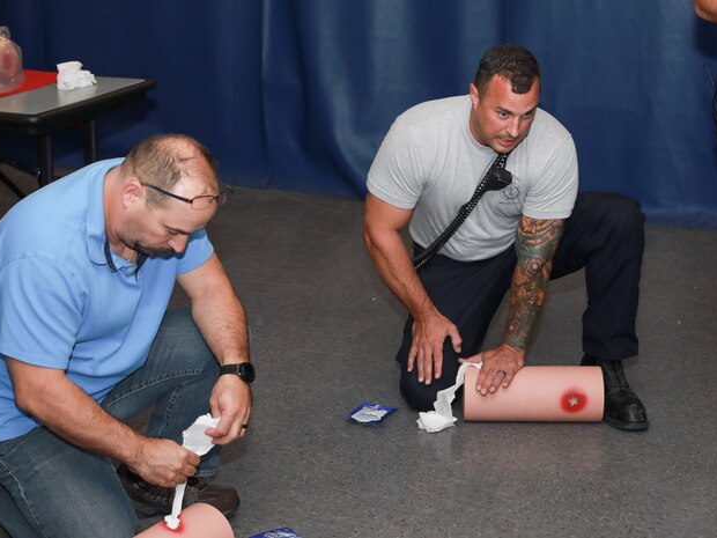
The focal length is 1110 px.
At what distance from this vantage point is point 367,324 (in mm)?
3385

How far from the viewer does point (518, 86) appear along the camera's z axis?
2533 mm

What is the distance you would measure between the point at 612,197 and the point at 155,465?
4.76ft

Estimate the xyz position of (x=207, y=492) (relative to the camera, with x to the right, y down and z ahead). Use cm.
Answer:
(-32, 47, 235)

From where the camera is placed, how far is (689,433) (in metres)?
2.73

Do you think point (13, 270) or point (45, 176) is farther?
point (45, 176)

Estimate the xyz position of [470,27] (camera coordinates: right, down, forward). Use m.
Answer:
(0.43, -0.94, 4.32)

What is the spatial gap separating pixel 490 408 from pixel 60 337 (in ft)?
3.88

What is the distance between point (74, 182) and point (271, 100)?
2793mm

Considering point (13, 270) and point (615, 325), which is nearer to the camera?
point (13, 270)

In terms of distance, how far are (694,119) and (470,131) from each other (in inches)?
71.1

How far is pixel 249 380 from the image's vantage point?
2199 mm

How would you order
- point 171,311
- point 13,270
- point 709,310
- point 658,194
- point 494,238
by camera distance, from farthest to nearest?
1. point 658,194
2. point 709,310
3. point 494,238
4. point 171,311
5. point 13,270

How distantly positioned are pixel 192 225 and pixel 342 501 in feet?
2.68

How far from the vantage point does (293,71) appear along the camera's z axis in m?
4.65

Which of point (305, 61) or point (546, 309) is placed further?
point (305, 61)

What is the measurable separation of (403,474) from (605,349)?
66cm

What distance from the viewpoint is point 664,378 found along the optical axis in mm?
3027

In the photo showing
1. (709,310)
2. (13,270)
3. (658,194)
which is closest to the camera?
(13,270)

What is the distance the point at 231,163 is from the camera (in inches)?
191

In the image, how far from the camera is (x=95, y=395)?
2167mm

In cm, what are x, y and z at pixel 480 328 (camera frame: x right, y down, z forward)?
(32, 16, 296)

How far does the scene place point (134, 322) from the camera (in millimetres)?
2125
